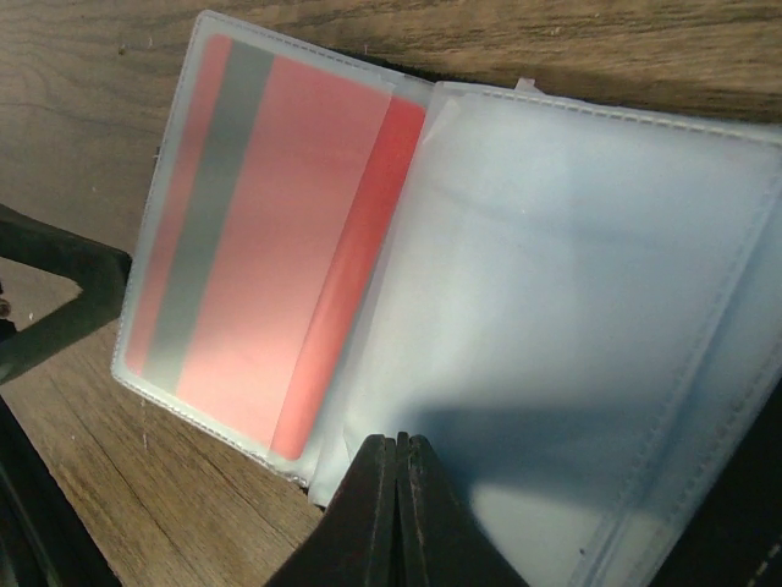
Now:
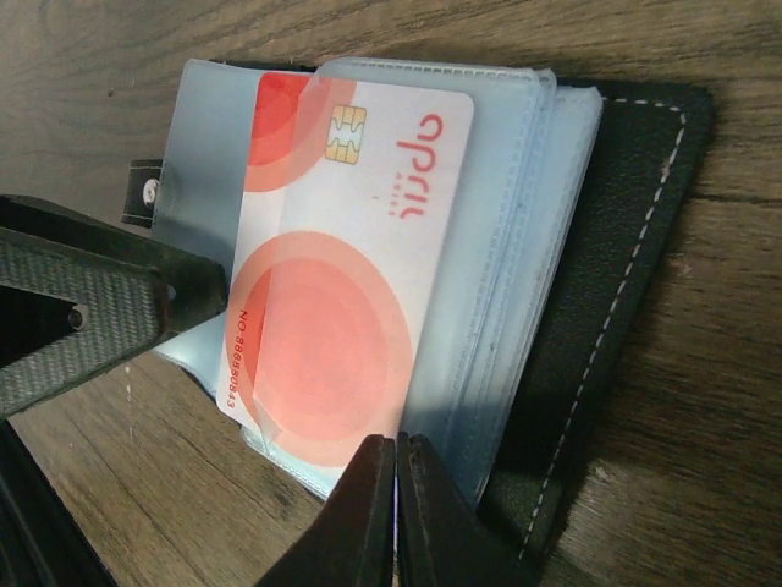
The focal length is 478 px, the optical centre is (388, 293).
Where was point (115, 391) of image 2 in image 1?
[126, 393]
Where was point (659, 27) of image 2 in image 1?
out of view
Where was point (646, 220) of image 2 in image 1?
out of view
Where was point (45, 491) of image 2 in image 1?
[44, 476]
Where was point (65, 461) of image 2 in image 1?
[66, 452]
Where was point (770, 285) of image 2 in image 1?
out of view
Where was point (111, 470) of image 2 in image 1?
[121, 475]
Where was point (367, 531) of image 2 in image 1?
on the gripper
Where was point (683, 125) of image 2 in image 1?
out of view
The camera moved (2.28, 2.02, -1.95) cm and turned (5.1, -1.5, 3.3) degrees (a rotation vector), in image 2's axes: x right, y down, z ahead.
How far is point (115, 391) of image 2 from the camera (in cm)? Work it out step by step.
Same point in image 1: (126, 393)
Lens distortion: small
Corrected for the turn = (126, 393) rotated by (-5.1, 1.5, -3.3) degrees = (143, 452)
Parallax in y = 452 − 391 = 61 px
Pixels from centre = 452 − 293 = 159 px
Depth = (focal length × move down − pixels from centre × move ahead) / parallax = (478 × 2.02 − 159 × (-1.95)) / 61 = (965.56 − (-310.05)) / 61 = 1275.61 / 61 = 20.9 cm
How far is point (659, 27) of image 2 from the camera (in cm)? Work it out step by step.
Same point in image 1: out of view, so can't triangulate
Depth ≈ 7.7 cm
